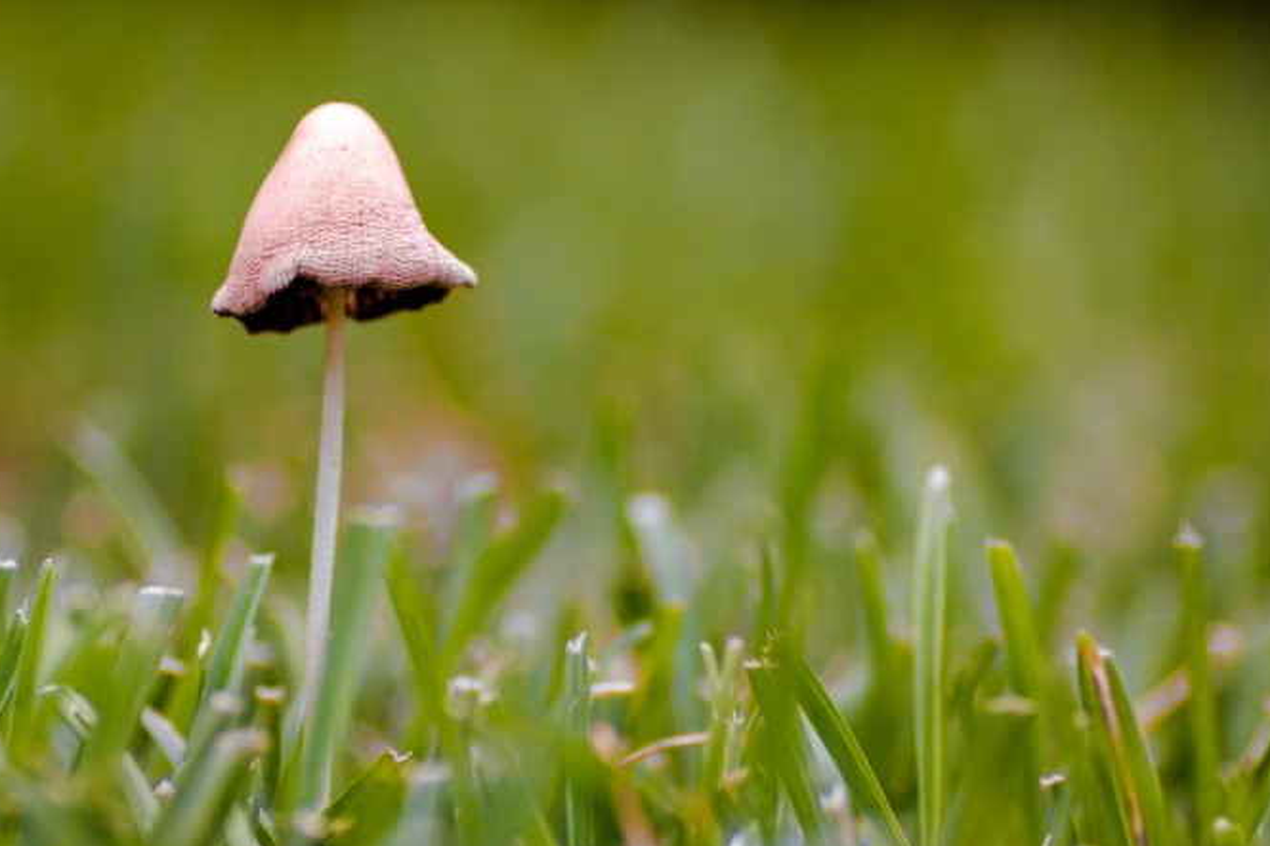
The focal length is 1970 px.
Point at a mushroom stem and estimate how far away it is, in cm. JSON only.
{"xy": [325, 505], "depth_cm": 16.3}
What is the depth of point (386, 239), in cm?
15.3
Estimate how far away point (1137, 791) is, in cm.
17.0
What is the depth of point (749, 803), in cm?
17.0
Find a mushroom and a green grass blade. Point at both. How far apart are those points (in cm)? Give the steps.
Mushroom: at (333, 275), depth ≈ 15.1 cm
Green grass blade: at (932, 657), depth ≈ 18.0 cm
Offset in the image plane ≈ 5.9 cm
Depth offset = 18.0 - 15.1 = 2.9 cm
Total distance = √(offset in the image plane² + depth offset²) = √(5.9² + 2.9²) = 6.6 cm
